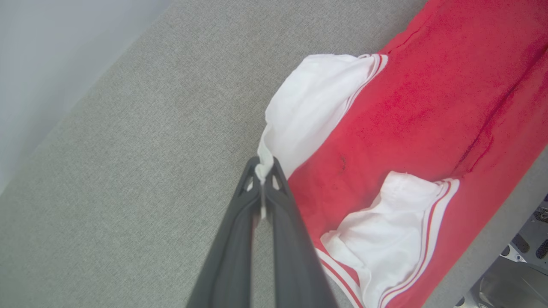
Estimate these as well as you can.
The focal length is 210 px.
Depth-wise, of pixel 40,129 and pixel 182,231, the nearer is pixel 182,231.
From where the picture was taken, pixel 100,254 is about 0.225 metres away.
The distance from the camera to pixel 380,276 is 0.192 metres.
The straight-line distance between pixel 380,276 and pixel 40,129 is 0.437 metres.
